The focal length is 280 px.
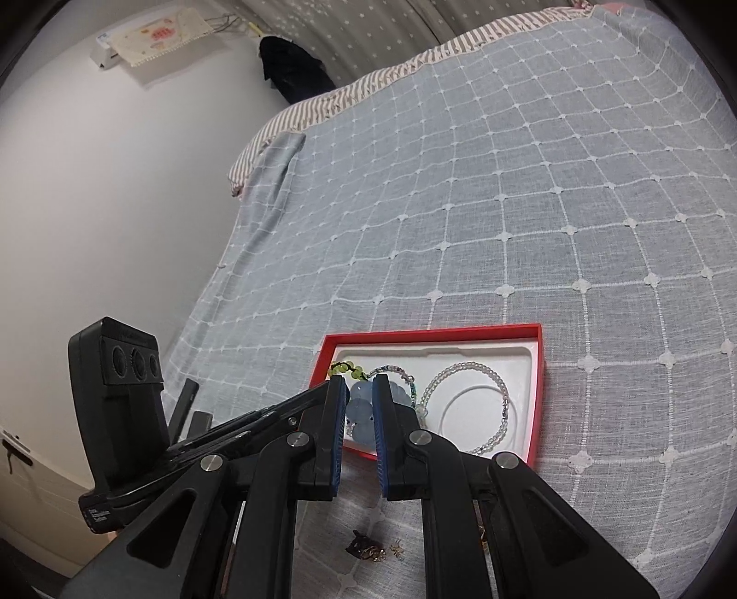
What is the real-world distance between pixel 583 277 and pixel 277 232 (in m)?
0.693

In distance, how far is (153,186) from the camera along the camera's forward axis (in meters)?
1.290

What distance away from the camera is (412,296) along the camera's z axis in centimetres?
29.6

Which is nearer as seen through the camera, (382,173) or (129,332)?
(129,332)

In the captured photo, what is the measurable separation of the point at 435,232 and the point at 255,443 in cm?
30.2

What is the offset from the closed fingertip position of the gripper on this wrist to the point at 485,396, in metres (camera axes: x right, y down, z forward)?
(0.079, 0.018, 0.034)

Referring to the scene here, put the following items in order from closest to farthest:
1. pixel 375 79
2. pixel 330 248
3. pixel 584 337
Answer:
pixel 584 337 < pixel 330 248 < pixel 375 79

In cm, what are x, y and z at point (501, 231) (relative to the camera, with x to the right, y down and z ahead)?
(15.2, -8.5, 27.0)

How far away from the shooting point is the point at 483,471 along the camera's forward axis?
0.207 ft

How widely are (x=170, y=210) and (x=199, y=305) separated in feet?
3.675

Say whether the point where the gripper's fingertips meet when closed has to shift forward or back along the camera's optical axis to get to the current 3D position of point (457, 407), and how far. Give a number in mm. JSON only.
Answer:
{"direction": "forward", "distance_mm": 42}

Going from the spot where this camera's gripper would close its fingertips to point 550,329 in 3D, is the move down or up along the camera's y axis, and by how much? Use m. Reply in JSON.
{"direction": "up", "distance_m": 0.022}

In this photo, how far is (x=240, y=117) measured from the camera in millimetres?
1696

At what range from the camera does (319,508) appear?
21.2cm

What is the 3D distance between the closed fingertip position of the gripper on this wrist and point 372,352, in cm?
10.3

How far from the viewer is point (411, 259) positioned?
13.01 inches

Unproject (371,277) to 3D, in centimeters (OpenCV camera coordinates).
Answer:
(1.3, -4.2, 35.9)

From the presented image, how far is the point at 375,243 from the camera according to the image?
1.298 feet

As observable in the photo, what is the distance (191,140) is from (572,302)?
2179 mm

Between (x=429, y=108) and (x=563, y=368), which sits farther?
(x=429, y=108)

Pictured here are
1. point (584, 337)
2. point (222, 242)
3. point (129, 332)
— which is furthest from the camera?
point (222, 242)

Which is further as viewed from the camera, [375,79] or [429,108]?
[375,79]

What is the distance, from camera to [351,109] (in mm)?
716

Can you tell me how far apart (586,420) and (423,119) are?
656 mm

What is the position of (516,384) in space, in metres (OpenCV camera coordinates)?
(0.096, 0.046, 0.152)

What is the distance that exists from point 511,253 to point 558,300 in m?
0.075

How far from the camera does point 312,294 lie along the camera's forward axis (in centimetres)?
42.5
